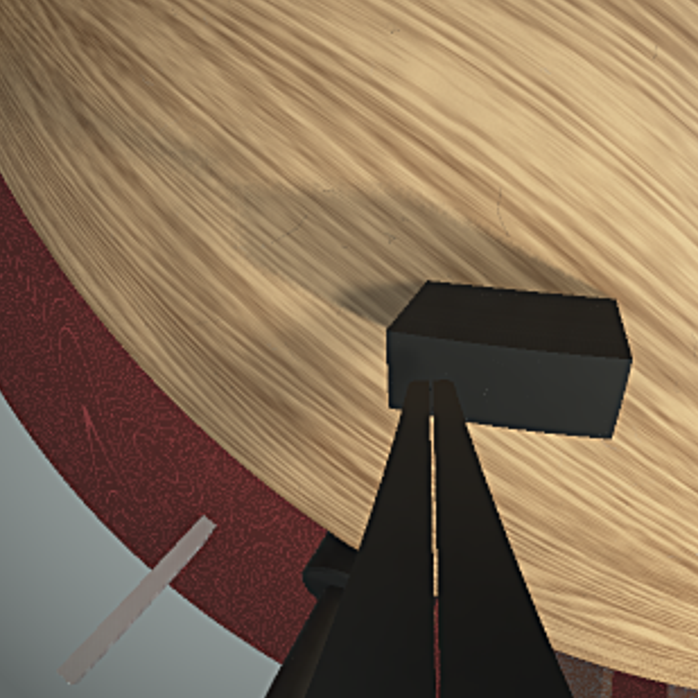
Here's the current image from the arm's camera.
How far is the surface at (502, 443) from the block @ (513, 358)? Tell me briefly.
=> About 4.0 inches apart.
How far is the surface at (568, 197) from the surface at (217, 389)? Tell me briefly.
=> About 10.1 inches apart.
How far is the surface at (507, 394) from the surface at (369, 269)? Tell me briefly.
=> About 3.7 inches apart.
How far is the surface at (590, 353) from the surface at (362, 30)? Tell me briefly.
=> About 6.4 inches apart.
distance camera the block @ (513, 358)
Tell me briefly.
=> 5.6 inches or so.
